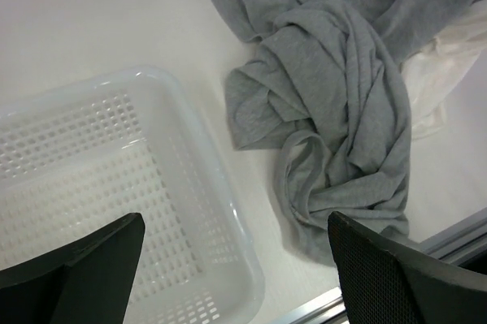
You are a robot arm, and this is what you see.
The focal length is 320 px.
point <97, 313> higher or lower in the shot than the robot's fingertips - lower
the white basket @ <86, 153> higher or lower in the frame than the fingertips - higher
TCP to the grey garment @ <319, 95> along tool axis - 26.6cm
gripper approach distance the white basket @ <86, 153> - 18.1cm
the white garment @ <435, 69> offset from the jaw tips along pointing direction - 30.5cm
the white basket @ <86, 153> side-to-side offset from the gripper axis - left 17.4cm
